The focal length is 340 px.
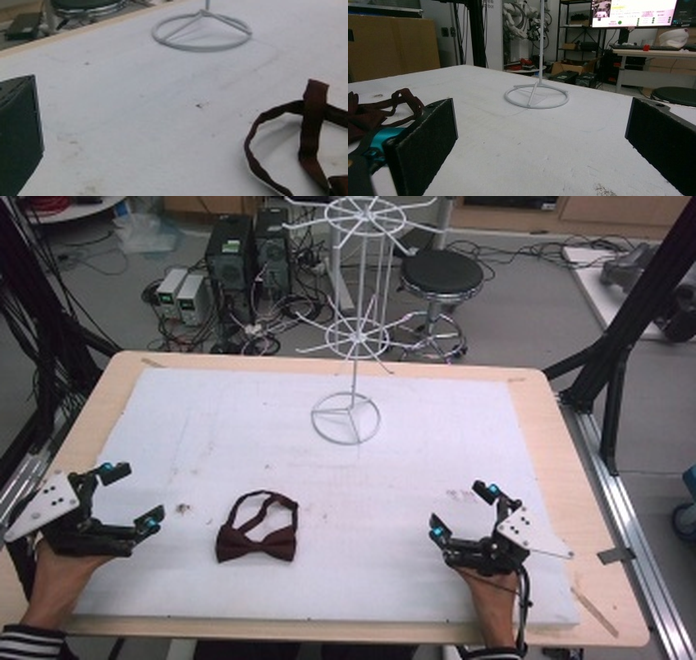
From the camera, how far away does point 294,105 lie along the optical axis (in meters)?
0.287

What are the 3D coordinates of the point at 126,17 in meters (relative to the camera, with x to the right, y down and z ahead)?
(-0.084, -0.140, 0.573)

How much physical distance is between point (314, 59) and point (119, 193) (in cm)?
27.9

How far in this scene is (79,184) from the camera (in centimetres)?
23.5

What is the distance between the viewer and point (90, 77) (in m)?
0.363

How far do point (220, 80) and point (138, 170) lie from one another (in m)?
0.148

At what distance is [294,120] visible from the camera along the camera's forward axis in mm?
292

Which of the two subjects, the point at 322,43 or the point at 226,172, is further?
the point at 322,43

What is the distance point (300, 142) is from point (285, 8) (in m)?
0.367

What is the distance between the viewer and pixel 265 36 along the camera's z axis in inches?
17.82

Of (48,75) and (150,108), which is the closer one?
(150,108)

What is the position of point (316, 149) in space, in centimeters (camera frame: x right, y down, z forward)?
(10.3, 3.7, 24.8)

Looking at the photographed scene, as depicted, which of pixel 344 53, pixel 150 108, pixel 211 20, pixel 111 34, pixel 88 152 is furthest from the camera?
pixel 211 20

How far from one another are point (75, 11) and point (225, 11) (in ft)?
2.725

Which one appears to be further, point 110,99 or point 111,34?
point 111,34

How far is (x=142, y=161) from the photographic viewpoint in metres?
0.254

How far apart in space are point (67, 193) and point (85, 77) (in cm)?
16.3

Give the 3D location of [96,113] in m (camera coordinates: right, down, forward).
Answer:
(-0.070, 0.014, 0.305)

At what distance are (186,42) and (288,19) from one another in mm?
180

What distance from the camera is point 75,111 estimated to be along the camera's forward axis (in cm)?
30.9

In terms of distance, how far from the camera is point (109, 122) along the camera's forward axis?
29.5 centimetres

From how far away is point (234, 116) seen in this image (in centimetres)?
30.0

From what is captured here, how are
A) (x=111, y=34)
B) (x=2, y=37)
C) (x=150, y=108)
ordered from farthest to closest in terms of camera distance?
(x=2, y=37)
(x=111, y=34)
(x=150, y=108)
